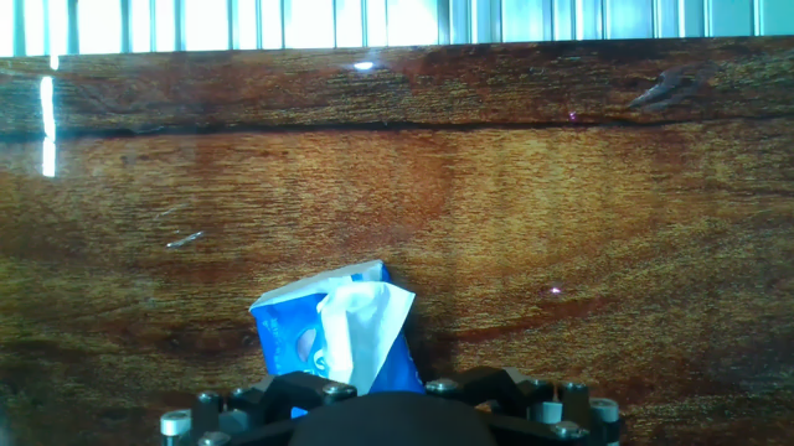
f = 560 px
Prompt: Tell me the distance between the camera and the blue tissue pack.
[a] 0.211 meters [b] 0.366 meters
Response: b

